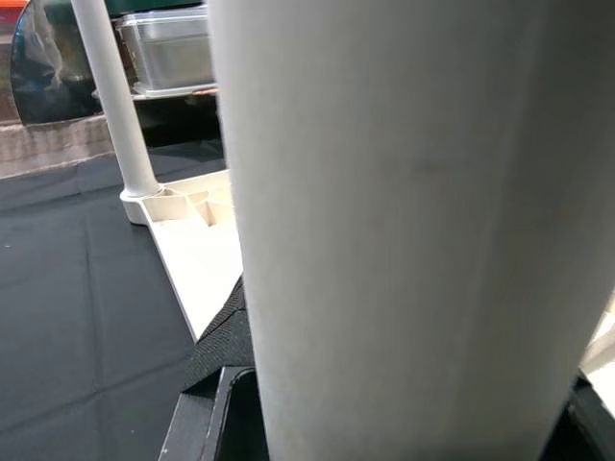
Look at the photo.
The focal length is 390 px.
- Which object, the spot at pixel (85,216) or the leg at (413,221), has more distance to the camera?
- It would be the spot at pixel (85,216).
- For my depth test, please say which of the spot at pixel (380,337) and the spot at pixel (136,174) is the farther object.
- The spot at pixel (136,174), I'd say.
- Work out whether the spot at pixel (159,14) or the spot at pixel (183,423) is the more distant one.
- The spot at pixel (159,14) sits farther back.
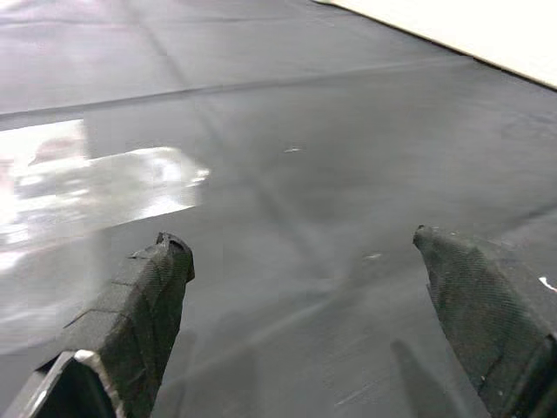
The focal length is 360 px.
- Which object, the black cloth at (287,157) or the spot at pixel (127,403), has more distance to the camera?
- It would be the black cloth at (287,157).
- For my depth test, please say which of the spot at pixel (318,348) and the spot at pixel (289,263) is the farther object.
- The spot at pixel (289,263), I'd say.
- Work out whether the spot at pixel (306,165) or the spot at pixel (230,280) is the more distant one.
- The spot at pixel (306,165) sits farther back.
